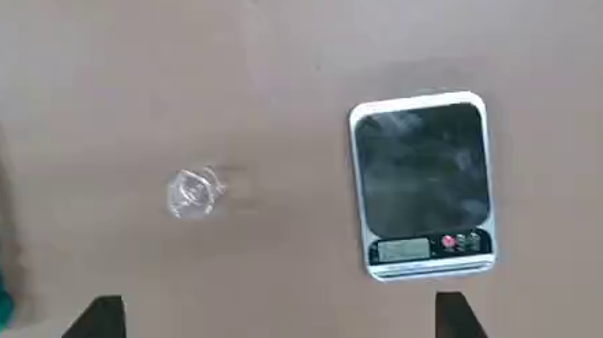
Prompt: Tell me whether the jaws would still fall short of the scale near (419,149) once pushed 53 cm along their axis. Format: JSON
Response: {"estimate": false}

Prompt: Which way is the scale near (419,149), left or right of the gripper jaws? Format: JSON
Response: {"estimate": "right"}

